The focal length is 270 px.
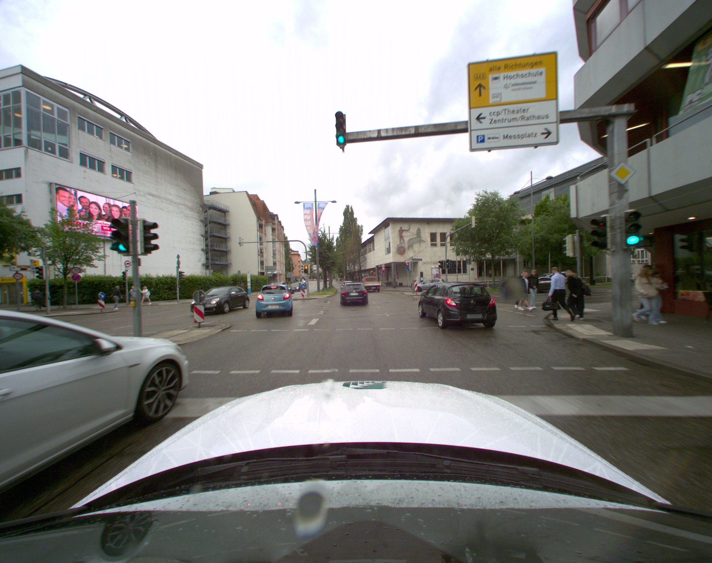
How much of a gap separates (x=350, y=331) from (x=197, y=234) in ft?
182

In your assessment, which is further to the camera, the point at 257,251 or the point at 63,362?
the point at 257,251

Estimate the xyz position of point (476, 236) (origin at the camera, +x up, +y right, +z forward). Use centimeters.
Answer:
(402, 1080, 2493)

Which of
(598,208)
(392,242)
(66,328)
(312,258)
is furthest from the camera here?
(392,242)

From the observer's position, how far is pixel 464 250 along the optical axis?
84.5ft

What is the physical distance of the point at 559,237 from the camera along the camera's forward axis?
24.5 metres

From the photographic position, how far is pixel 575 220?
998 cm

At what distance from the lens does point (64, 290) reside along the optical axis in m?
22.8

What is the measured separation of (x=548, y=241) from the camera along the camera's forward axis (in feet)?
85.1

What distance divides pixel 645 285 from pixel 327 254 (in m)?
27.3

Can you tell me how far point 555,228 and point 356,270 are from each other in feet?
185

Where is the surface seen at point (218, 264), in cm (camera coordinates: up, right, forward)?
(325, -2943, 5494)

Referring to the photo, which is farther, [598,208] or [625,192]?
[598,208]

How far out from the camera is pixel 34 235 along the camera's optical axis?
18.6 metres

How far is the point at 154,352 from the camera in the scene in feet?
10.0

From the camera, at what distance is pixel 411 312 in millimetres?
12532

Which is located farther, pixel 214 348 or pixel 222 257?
pixel 222 257

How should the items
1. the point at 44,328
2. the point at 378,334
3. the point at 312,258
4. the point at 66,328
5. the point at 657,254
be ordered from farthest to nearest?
the point at 312,258
the point at 657,254
the point at 378,334
the point at 66,328
the point at 44,328

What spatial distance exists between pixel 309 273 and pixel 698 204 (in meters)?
23.7

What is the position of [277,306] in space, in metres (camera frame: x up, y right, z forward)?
(-1.17, -3.77, 11.96)

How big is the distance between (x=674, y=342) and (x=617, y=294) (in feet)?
4.54

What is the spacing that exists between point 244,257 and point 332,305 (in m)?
48.9

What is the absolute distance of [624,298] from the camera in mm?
6522
